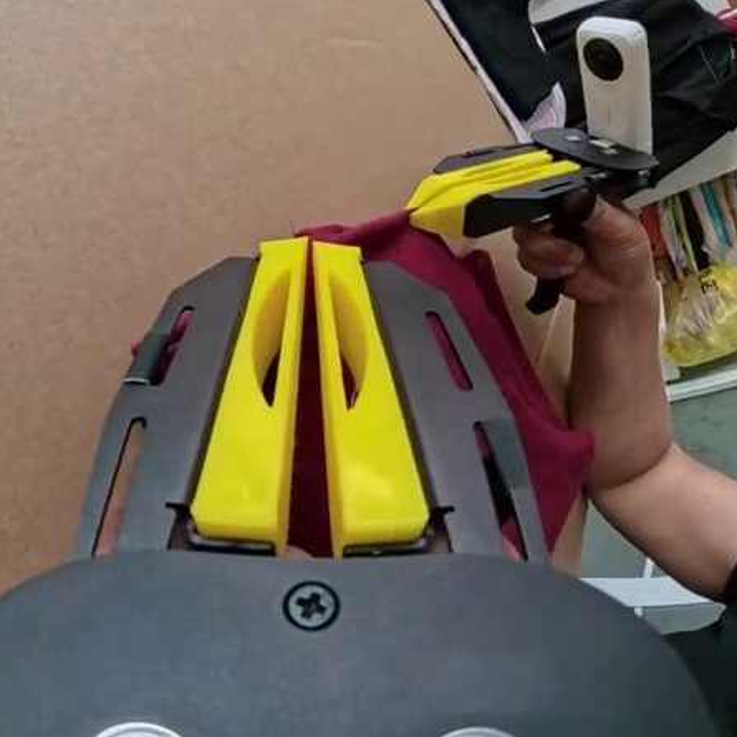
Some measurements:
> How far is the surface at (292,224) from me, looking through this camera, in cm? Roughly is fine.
31 cm
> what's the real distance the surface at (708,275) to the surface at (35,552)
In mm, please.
3013 mm
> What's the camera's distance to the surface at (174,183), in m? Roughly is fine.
0.25 m
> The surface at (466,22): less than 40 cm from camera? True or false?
False
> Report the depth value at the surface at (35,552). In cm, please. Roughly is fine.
18 cm
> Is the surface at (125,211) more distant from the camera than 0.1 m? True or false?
True
